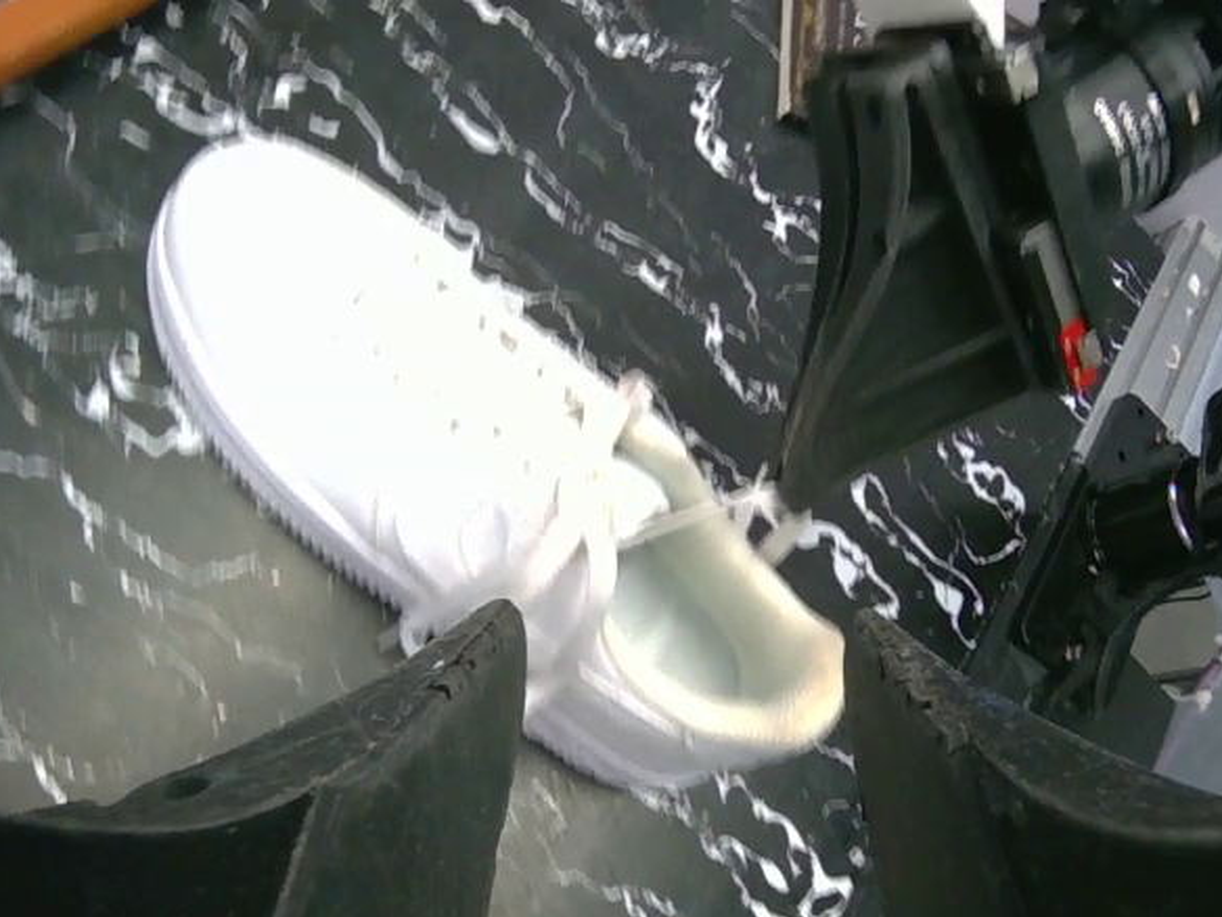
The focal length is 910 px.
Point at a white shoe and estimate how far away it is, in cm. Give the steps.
Position in the image: (480, 476)
Endpoints: (154, 241), (822, 734)
Apparent size = sqrt((822 - 154)^2 + (734 - 241)^2) = 830 px
Physical size ≈ 27.0 cm
Depth = focal length * physical size / apparent size = 910 * 27.0 / 830 = 29.6 cm
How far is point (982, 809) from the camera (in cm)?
7.7
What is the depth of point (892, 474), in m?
0.459
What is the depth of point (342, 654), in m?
0.320
